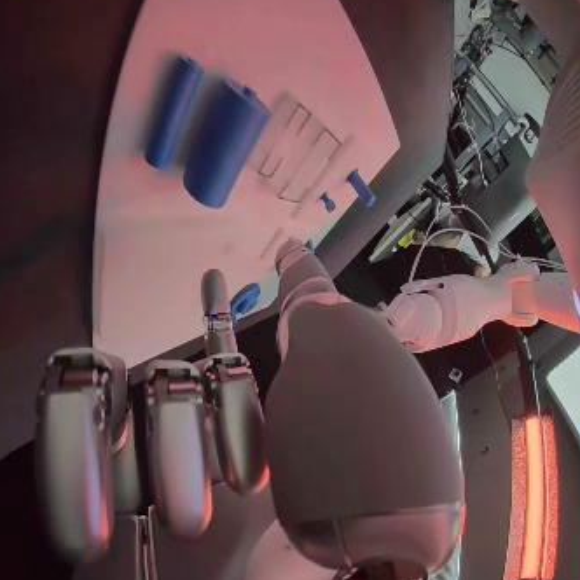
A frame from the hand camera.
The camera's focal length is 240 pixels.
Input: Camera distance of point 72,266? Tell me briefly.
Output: I'd say 12.1cm.
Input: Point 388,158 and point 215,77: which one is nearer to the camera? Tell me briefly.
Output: That's point 215,77.
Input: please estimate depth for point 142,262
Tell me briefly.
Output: It's roughly 17.4cm from the lens.
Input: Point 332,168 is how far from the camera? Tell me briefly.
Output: The camera is 27.2cm from point 332,168.
